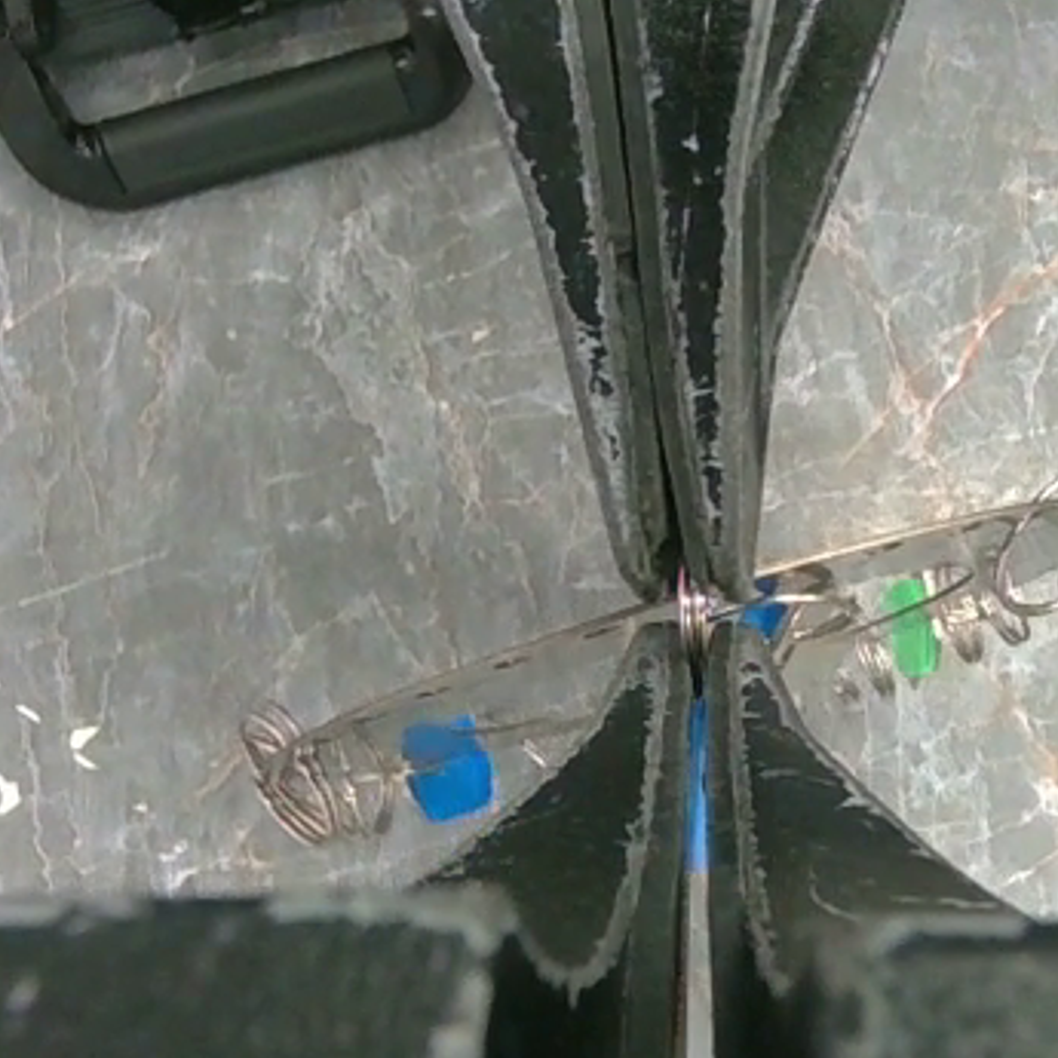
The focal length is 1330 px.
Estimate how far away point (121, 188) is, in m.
0.389
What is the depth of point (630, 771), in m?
0.102
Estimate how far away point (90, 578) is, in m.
0.377
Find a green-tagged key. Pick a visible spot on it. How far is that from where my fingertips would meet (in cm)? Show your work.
Where the fingertips would meet: at (699, 652), depth ≈ 14.9 cm
Green-tagged key: at (909, 602), depth ≈ 36.9 cm
Forward = object depth − fingertip depth = 36.9 − 14.9 = 22.0 cm
Right of the fingertips ≈ 5.5 cm
Down from the fingertips ≈ 1.4 cm
Distance = √(forward² + right² + down²) = √(22.0² + 5.5² + 1.4²) = 22.7 cm
